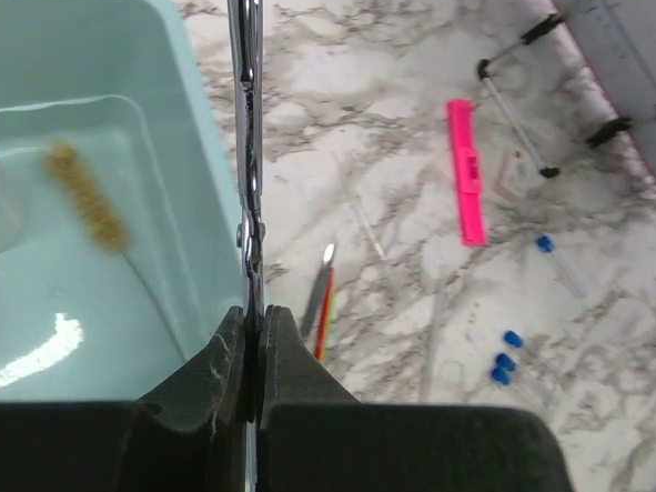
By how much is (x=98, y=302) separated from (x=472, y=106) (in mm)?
443

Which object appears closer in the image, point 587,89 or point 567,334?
point 567,334

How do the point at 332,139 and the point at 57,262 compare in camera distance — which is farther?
the point at 332,139

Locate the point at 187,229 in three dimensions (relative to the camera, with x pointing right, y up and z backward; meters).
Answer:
(-0.101, 0.012, -0.335)

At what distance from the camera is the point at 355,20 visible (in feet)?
1.684

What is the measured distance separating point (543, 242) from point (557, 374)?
144mm

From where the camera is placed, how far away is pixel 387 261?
18.44 inches

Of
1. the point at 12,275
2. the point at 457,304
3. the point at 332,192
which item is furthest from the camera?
the point at 457,304

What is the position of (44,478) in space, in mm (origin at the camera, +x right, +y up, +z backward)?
(-18, -15, -29)

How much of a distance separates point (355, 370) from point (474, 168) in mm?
250

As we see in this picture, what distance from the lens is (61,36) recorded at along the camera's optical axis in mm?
268

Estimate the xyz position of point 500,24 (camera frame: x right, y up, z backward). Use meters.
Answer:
(0.207, 0.268, -0.606)

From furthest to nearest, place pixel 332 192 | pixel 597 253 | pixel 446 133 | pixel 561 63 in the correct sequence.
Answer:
pixel 561 63 → pixel 597 253 → pixel 446 133 → pixel 332 192

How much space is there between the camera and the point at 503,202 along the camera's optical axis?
549mm

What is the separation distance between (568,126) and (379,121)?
0.276m

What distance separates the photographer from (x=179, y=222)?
34.8 centimetres

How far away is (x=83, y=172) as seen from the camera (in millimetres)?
357

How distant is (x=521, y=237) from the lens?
0.550m

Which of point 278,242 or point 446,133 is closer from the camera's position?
point 278,242

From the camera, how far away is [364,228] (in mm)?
464

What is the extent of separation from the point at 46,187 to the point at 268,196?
17.9 cm

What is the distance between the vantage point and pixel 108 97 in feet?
1.125

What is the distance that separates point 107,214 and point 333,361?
0.738 ft
